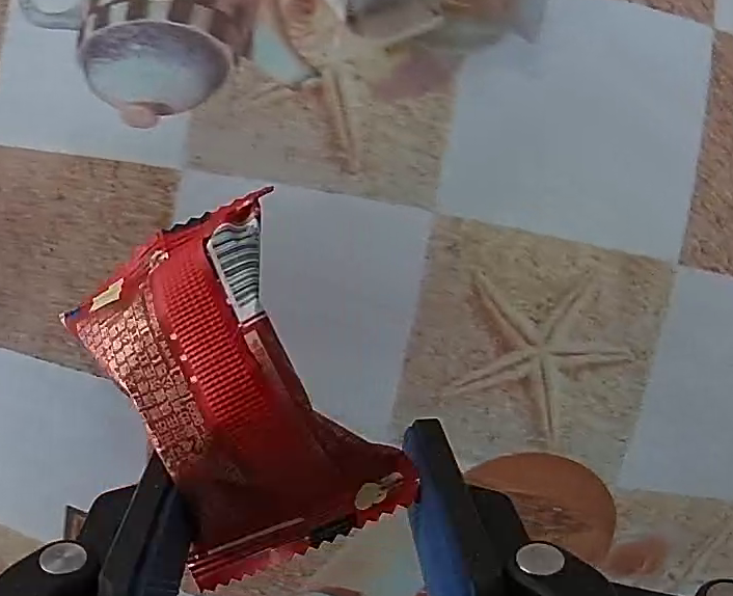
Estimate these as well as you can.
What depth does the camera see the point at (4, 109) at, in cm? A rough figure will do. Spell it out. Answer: twenty centimetres
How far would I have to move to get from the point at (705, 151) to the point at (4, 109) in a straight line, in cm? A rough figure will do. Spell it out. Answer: twenty-five centimetres
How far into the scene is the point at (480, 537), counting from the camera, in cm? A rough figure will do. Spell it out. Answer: eight centimetres
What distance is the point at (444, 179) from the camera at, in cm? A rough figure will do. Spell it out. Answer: twenty centimetres
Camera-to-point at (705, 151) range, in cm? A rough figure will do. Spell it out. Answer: nineteen centimetres
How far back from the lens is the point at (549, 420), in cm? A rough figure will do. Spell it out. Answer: twenty-one centimetres
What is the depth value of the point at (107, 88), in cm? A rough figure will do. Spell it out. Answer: twenty centimetres
